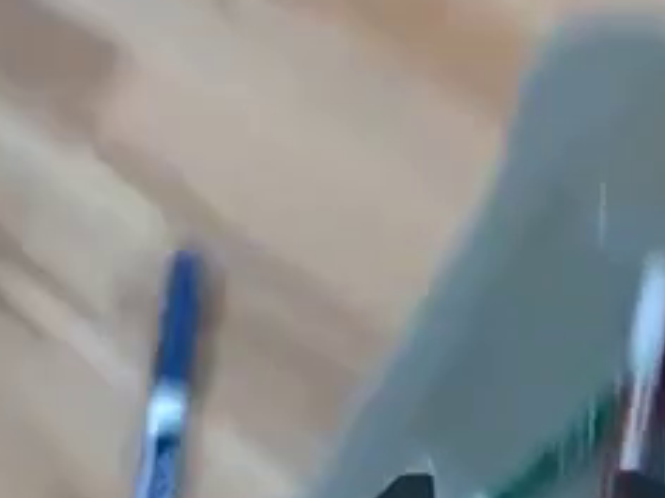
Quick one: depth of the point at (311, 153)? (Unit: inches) Roughly 12.3 inches.
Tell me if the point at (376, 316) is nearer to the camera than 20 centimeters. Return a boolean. False
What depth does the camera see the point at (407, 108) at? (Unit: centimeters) About 30.8 centimeters.
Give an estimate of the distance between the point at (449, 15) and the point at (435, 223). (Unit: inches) 3.0 inches
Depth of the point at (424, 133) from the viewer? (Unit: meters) Around 0.303 meters.
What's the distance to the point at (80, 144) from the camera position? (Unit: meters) It's 0.338 meters away.
